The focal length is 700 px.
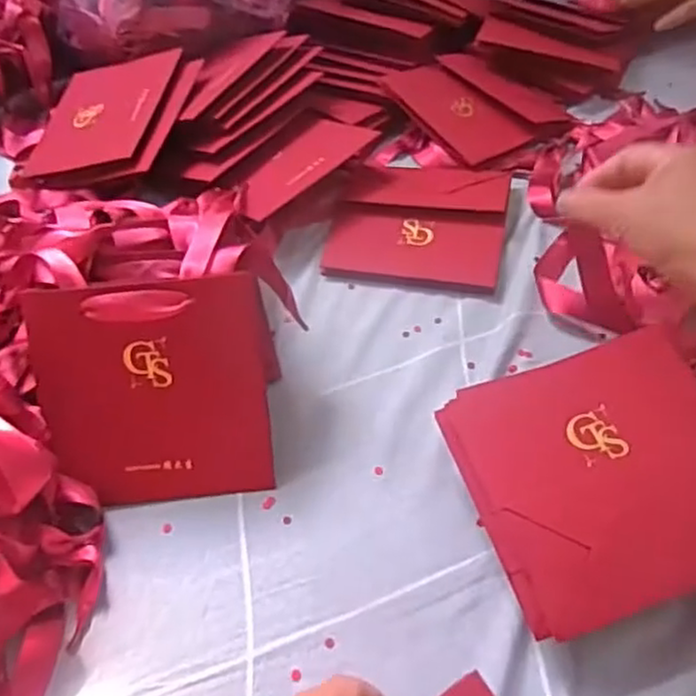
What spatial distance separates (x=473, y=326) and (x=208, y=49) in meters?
0.428

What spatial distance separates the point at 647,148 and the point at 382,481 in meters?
0.267

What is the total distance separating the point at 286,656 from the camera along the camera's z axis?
38.2 centimetres

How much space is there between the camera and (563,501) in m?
0.369

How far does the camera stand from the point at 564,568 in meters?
0.354

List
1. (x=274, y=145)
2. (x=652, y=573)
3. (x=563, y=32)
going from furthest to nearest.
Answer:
(x=563, y=32) → (x=274, y=145) → (x=652, y=573)

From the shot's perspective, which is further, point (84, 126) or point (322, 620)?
point (84, 126)

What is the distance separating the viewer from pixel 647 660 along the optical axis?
1.210ft

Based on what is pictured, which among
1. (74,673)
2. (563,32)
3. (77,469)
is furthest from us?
(563,32)

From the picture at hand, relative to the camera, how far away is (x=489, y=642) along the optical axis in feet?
1.239

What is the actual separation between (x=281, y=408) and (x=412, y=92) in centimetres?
36.9

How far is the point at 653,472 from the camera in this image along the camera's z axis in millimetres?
374

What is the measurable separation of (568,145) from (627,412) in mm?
343

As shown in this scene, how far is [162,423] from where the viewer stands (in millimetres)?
439

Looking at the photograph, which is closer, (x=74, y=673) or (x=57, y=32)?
(x=74, y=673)

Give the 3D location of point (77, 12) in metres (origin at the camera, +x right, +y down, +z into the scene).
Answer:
(-0.286, -0.354, 0.737)

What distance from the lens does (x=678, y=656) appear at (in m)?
0.369

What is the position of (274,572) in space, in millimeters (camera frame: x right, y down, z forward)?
(-44, 132, 412)

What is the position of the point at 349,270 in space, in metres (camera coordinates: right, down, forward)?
(0.001, -0.063, 0.567)

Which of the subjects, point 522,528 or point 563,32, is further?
point 563,32

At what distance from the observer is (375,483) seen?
1.469 feet

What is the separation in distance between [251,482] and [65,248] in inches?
7.37

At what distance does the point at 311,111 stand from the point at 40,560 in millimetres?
460
